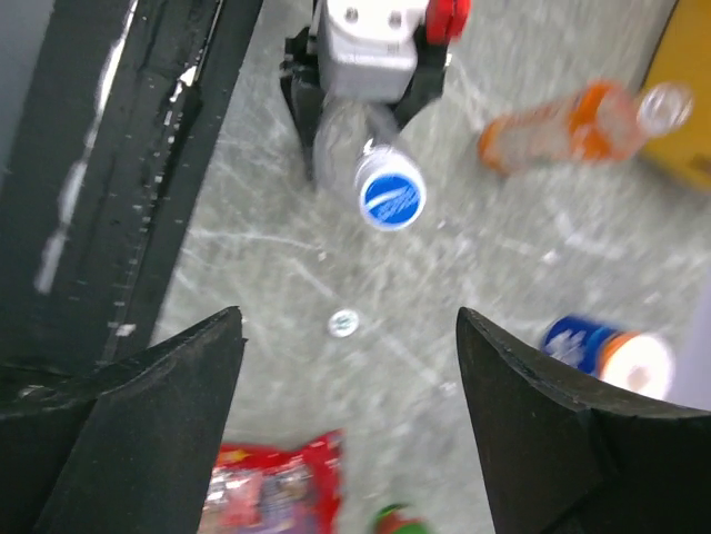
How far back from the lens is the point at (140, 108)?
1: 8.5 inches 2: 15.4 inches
2: 15.4 inches
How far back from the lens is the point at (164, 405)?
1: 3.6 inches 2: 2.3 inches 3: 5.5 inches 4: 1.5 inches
1: 3.6 inches
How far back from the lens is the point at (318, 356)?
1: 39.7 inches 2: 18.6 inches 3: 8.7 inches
2: 18.6 inches
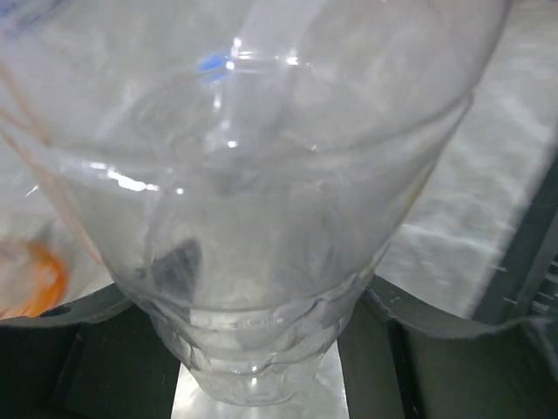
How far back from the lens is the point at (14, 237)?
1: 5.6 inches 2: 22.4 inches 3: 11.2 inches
3: 11.2 inches
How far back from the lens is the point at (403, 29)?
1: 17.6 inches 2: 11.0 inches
2: 11.0 inches
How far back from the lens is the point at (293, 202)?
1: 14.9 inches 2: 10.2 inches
2: 10.2 inches
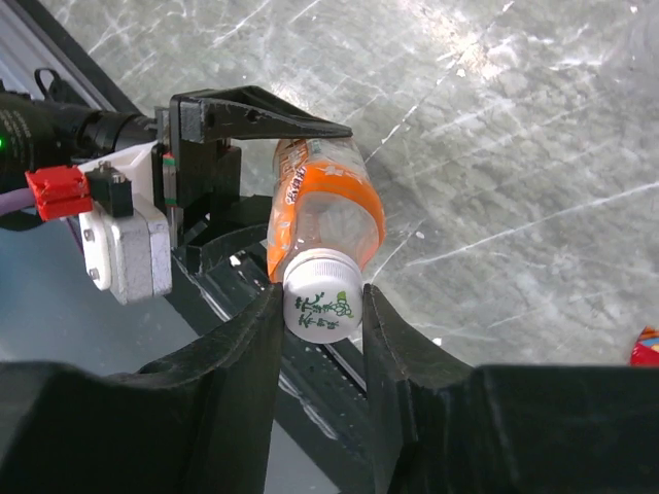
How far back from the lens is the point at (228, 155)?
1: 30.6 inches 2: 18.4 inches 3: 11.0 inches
3: 11.0 inches
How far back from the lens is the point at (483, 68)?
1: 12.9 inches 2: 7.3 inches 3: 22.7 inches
1: 12.9 inches
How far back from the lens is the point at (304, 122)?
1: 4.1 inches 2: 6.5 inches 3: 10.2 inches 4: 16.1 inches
3: 10.2 inches
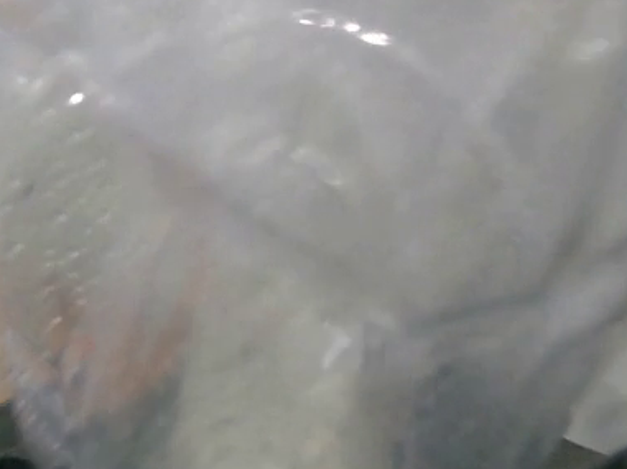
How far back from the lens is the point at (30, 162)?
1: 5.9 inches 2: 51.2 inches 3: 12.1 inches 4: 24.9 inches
3: 12.1 inches
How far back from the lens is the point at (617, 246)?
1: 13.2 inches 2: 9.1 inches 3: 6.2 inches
2: 9.1 inches
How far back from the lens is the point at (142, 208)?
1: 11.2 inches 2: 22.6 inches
1: 11.2 inches
